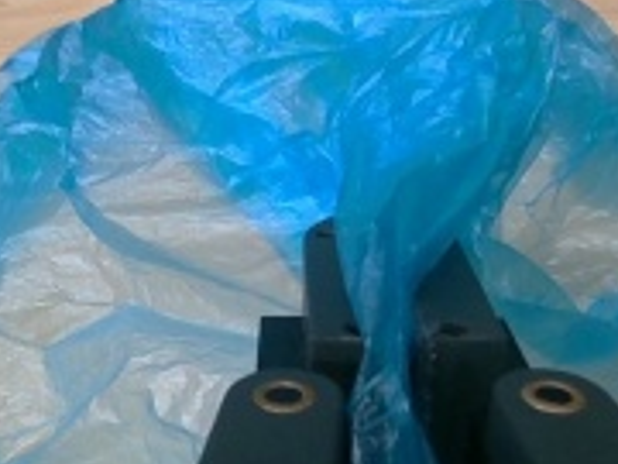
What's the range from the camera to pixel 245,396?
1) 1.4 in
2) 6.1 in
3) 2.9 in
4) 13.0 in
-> 3
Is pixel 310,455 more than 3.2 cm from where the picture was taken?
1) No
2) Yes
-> 2
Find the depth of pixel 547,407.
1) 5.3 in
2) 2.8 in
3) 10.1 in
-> 2
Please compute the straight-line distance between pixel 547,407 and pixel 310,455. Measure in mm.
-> 23 mm
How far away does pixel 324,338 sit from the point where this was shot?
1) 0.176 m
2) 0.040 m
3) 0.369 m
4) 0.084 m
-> 4
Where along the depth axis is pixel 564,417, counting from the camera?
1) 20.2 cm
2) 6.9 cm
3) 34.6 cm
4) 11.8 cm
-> 2
